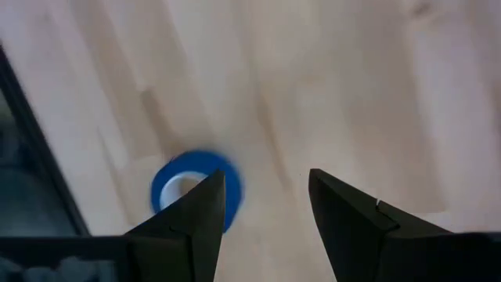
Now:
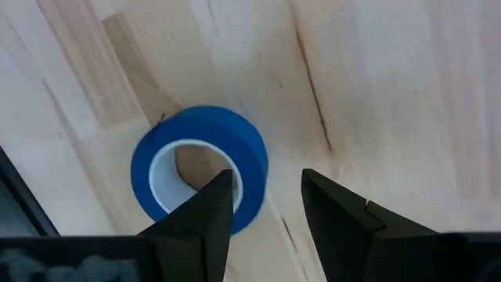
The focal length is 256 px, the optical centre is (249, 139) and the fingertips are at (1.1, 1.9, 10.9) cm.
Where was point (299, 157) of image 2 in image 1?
[265, 188]
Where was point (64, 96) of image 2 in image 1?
[108, 137]
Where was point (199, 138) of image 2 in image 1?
[197, 170]
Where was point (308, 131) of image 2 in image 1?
[271, 170]
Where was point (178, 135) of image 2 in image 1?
[183, 170]
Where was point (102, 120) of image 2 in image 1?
[133, 154]
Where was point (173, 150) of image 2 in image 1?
[180, 178]
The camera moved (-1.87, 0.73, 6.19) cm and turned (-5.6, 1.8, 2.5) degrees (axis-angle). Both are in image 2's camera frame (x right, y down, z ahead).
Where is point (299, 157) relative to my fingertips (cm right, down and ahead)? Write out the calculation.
In image 1: (265, 188)
Lens distortion: small
Corrected for the turn = (265, 188) rotated by (5.6, -1.8, -2.5) degrees = (258, 162)
Parallax in x = 258 - 299 = -41 px
Pixels from centre = 258 - 249 = 9 px
Depth = (focal length * move right - pixels from centre * move ahead) / parallax = (256 * (-1.87) - 9 * 6.19) / (-41) = (-478.72 - 55.71) / (-41) = -534.43 / (-41) = 13.0 cm
Right of the camera = (x - centre x) * depth / focal length = (299 - 249) * 13.0 / 256 = 2.5 cm
Down from the camera = (y - centre y) * depth / focal length = (157 - 139) * 13.0 / 256 = 0.9 cm
Offset = (right, down, depth) - fingertips = (2.5, 0.9, 13.0) - (1.1, 1.9, 10.9) = (1.4, -1.0, 2.1) cm
Between the fingers? no
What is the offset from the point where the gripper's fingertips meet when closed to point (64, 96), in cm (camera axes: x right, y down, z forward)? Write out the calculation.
In image 1: (108, 137)
Lens distortion: small
Corrected for the turn = (108, 137) rotated by (5.6, -1.8, -2.5) degrees = (96, 118)
Parallax in x = 96 - 64 = 32 px
Pixels from centre = 96 - 249 = -153 px
Depth = (focal length * move right - pixels from centre * move ahead) / parallax = (256 * (-1.87) - (-153) * 6.19) / 32 = (-478.72 - (-947.07)) / 32 = 468.35 / 32 = 14.6 cm
Right of the camera ≈ -10.7 cm
Down from the camera ≈ -2.5 cm
Offset = (right, down, depth) - fingertips = (-10.7, -2.5, 14.6) - (1.1, 1.9, 10.9) = (-11.8, -4.4, 3.7) cm
Between the fingers? no
